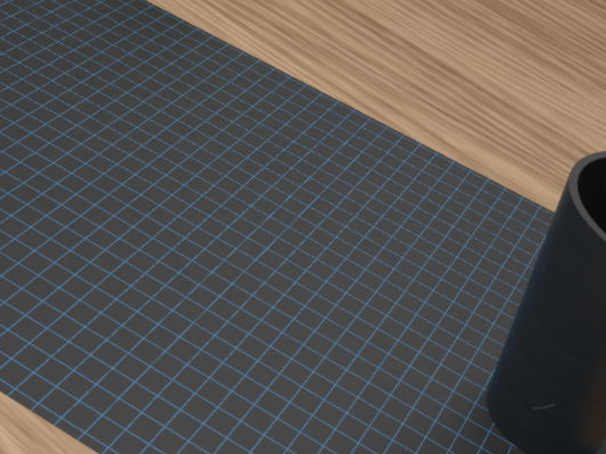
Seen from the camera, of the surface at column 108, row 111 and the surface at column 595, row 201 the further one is the surface at column 108, row 111.
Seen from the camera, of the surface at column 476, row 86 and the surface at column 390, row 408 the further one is the surface at column 476, row 86.
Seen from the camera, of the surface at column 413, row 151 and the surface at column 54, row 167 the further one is the surface at column 413, row 151.
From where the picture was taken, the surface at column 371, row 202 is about 49.9 centimetres away.
